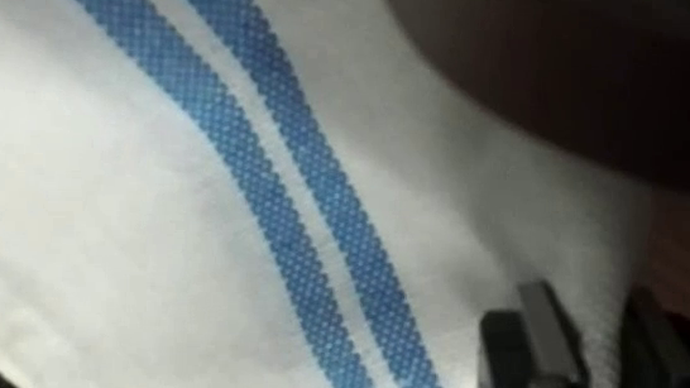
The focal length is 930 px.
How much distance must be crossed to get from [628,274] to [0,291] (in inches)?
4.75

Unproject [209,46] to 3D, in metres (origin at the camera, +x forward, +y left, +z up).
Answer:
(0.175, 0.025, 0.027)

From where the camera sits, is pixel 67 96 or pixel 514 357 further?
pixel 67 96

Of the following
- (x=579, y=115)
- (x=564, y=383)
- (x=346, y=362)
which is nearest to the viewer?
(x=564, y=383)

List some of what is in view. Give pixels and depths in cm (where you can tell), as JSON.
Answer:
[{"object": "towel", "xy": [133, 153], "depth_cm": 18.0}, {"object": "dark red door handle", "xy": [612, 63]}]

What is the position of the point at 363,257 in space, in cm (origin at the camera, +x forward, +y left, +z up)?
(18.0, -0.4, -1.2)

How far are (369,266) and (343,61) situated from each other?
0.040 metres

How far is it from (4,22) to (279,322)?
0.075 m

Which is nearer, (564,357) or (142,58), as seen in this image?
(564,357)

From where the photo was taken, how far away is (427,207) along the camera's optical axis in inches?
6.89

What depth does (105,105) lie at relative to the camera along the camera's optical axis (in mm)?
176

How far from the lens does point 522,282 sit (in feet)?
0.549

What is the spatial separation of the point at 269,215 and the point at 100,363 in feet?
0.153

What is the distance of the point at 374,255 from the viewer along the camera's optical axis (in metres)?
0.180

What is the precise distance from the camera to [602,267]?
0.162 metres

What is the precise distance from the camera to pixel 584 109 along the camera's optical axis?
0.499ft

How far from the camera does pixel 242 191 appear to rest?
0.181 meters

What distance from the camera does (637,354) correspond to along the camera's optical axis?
0.148 meters
